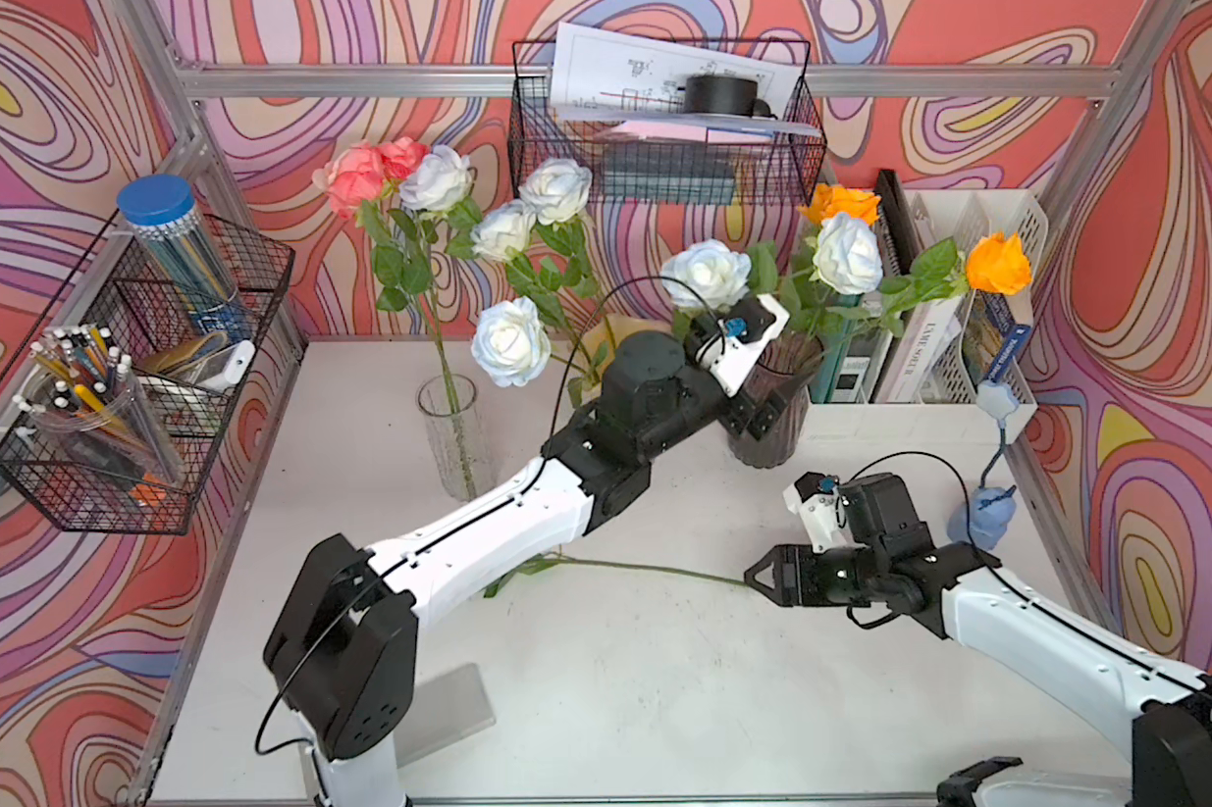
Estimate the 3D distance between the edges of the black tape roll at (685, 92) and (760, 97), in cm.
8.8
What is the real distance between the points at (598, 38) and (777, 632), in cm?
75.9
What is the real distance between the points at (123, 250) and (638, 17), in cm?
65.2
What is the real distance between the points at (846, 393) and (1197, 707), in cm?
63.0
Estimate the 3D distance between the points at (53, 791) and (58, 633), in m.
0.155
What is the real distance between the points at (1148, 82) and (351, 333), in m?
1.211
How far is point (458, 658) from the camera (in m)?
0.879
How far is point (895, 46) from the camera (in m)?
0.909
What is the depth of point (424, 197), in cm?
75.5
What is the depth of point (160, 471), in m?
0.706
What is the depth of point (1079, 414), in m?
1.015
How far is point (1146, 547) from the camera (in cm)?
88.8
